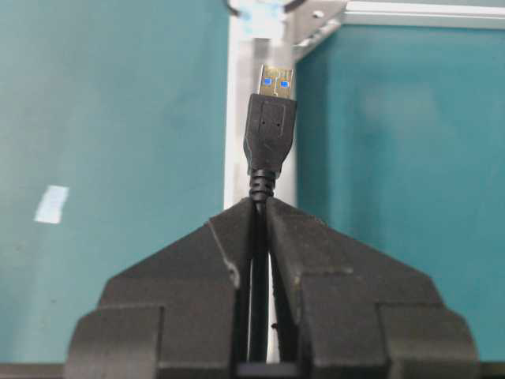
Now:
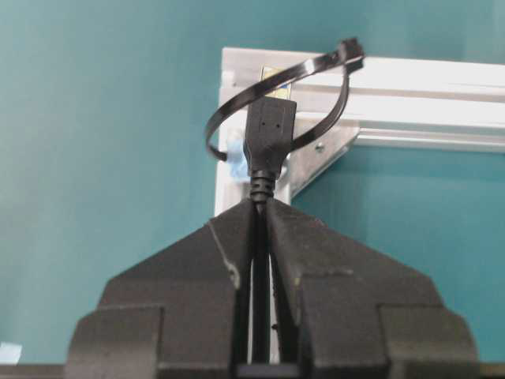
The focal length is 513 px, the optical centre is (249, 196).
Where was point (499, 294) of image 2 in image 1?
[469, 139]
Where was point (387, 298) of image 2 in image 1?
on the gripper
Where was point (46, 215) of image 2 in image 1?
[83, 85]
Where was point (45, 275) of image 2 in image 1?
[85, 132]
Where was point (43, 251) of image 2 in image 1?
[82, 113]
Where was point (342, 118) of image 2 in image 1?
out of view
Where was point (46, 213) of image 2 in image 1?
[82, 84]
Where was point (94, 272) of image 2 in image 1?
[126, 129]
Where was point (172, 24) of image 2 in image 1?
out of view
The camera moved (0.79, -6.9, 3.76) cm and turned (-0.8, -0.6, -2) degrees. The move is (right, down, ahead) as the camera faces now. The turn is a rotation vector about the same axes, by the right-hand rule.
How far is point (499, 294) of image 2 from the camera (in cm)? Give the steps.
Same point in image 1: (469, 139)
Lens distortion: small
Corrected for the turn = (469, 139) rotated by (0.8, 0.6, 2) degrees = (478, 139)
Disparity in y = 139 − 294 = -155 px
Pixels from centre = 139 − 196 = -57 px
Depth = (focal length × move down − pixels from centre × move ahead) ÷ disparity = (513 × (-6.9) − (-57) × 3.76) ÷ (-155) = (-3539.7 − (-214.32)) ÷ (-155) = -3325.38 ÷ (-155) = 21.5 cm
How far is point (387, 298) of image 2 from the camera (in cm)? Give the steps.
Same point in image 1: it moves with the camera, so can't triangulate
Depth ≈ 7.5 cm
